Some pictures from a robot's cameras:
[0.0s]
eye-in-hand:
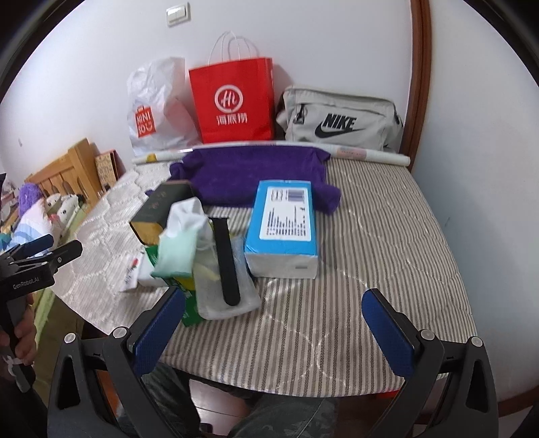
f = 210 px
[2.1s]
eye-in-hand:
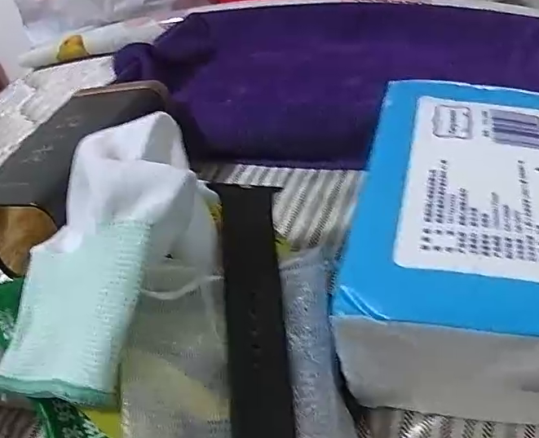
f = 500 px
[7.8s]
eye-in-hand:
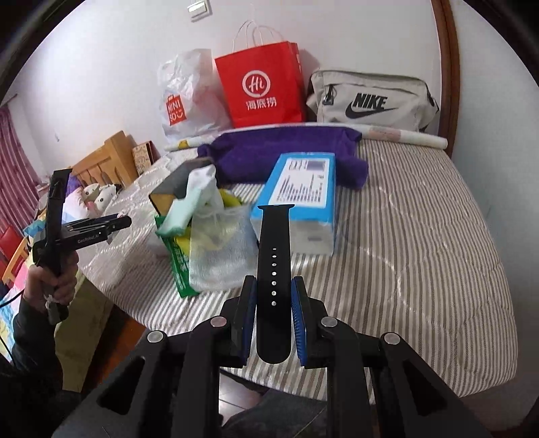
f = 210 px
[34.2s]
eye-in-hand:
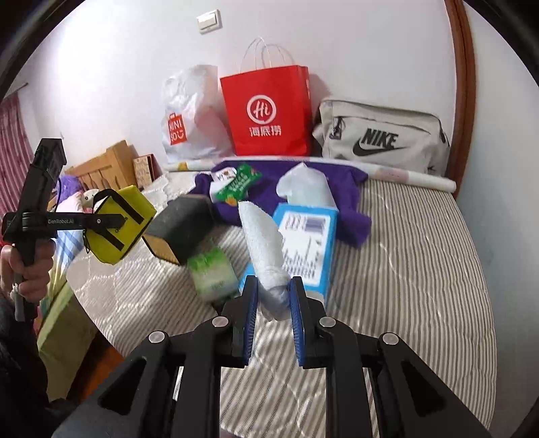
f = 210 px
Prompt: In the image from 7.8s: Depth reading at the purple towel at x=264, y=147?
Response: 50 centimetres

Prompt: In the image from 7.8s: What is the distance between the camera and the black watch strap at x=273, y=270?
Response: 13 centimetres

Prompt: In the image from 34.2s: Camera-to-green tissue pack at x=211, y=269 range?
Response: 27 centimetres

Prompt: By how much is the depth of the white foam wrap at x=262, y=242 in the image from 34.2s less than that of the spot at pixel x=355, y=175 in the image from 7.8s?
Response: 17 centimetres

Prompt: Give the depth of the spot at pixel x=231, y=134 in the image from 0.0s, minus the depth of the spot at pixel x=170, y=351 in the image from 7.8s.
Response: 53 centimetres

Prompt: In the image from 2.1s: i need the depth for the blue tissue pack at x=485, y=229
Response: 16 centimetres

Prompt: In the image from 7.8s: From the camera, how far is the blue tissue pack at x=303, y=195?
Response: 23 centimetres

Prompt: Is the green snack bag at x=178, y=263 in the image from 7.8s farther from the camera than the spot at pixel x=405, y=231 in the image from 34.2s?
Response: no

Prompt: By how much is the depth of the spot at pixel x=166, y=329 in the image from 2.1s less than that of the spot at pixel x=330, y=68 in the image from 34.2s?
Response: 31 centimetres

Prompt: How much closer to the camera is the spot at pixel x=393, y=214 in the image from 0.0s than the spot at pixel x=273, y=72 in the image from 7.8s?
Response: 9 centimetres

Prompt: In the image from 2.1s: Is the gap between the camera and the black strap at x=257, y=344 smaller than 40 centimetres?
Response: yes

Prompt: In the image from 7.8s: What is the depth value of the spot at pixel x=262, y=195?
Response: 25 centimetres

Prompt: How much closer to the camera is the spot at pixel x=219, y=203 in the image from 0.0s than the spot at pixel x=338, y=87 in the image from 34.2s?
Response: 10 centimetres

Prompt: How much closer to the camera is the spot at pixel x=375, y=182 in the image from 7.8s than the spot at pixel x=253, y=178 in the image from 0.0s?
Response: 13 centimetres

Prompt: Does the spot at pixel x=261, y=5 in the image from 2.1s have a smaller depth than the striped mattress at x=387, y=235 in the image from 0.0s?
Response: no

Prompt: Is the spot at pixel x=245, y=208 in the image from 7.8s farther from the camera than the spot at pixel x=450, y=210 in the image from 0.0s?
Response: no

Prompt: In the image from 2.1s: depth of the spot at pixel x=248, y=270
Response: 18 centimetres

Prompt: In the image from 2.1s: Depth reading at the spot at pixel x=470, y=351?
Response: 14 centimetres

